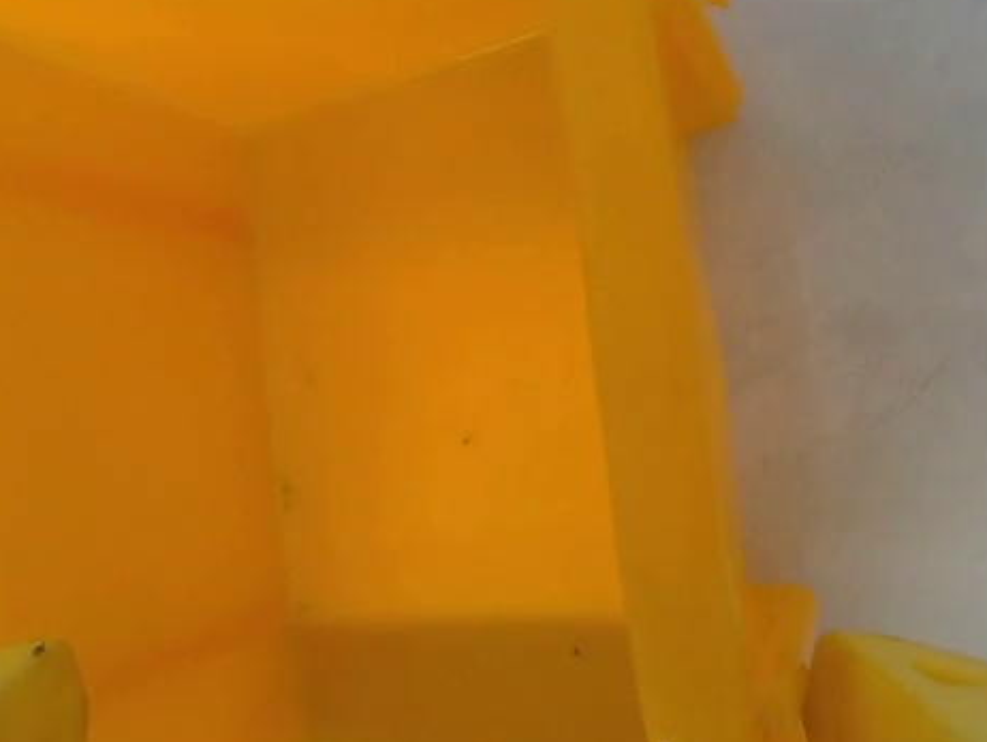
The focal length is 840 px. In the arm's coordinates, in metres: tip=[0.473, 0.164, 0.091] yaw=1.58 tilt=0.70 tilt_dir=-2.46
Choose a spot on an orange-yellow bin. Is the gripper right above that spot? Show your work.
Orange-yellow bin: pixel (462, 424)
Going straight down, the gripper lands at: (617, 575)
Error right in the image ≈ -0.031 m
Error up in the image ≈ 0.027 m
Image right, in the arm's axes = (cos(yaw), sin(yaw)) = (cos(1.58), sin(1.58)) = (-0.009, 1.000)
Image up, in the arm's axes = (-sin(yaw), cos(yaw)) = (-1.000, -0.009)
Move = error right × image right + error up × image up = -0.031 × (-0.009, 1.000) + 0.027 × (-1.000, -0.009) = (-0.027, -0.031) m
Goal = tip + move = (0.473, 0.164) + (-0.027, -0.031) = (0.446, 0.133) m
Distance to move = √((-0.027)² + (-0.031)²) = 0.041 m
Lined up (within 0.02 m)? 0.041 ≥ 0.02, so no
